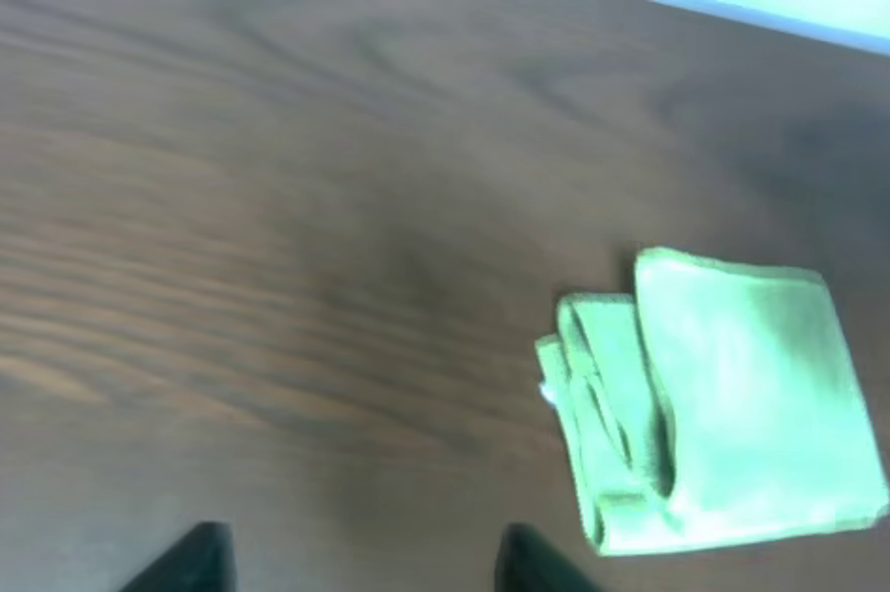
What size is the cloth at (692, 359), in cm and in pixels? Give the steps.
Actual span ≈ 16.5 cm
Endpoints: (660, 248), (746, 542)
Span in the image = √((746 − 660)² + (542 − 248)²) = 306 px
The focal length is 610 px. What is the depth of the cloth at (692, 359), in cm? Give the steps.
Distance = focal length × actual span ÷ span in the image = 610 × 16.5 ÷ 306 = 32.9 cm
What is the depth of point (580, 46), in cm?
40.7
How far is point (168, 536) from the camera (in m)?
0.26
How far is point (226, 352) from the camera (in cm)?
29.6
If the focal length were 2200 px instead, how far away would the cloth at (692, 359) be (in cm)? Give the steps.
Distance = focal length × actual span ÷ span in the image = 2200 × 16.5 ÷ 306 = 118.6 cm
